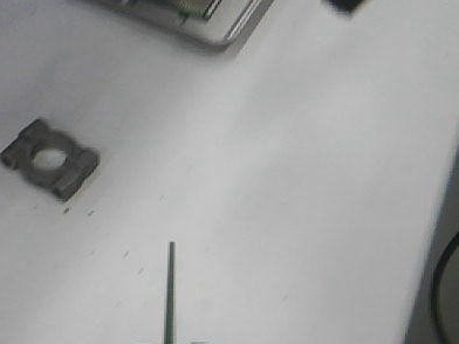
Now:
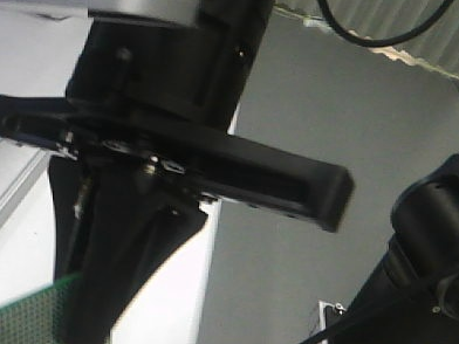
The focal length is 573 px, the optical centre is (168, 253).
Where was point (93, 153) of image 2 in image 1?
out of view
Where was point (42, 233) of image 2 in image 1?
[301, 25]
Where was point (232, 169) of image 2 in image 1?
moved
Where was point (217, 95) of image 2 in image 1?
out of view
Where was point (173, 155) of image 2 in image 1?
out of view
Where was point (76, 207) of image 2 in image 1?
moved
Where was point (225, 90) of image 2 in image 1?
moved
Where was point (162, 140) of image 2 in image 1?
out of view
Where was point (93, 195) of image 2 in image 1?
out of view
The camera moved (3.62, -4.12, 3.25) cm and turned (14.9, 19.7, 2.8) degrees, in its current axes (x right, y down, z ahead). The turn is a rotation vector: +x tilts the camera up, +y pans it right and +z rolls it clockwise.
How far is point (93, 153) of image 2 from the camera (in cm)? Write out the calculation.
Same point in image 1: out of view, so can't triangulate
Estimated depth ≈ 21.4 cm
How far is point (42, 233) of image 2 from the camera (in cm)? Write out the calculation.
Same point in image 1: (301, 25)
Lens distortion: small
Without the rotation = (301, 25) rotated by (-14.9, -19.7, -2.8) degrees = (91, 187)
Disparity in x = 91 − 42 = 49 px
Pixels from centre = 91 − 168 = -77 px
Depth = (focal length × move right − pixels from centre × move ahead) / disparity = (573 × 3.62 − (-77) × 3.25) / 49 = (2074.26 − (-250.25)) / 49 = 2324.51 / 49 = 47.4 cm
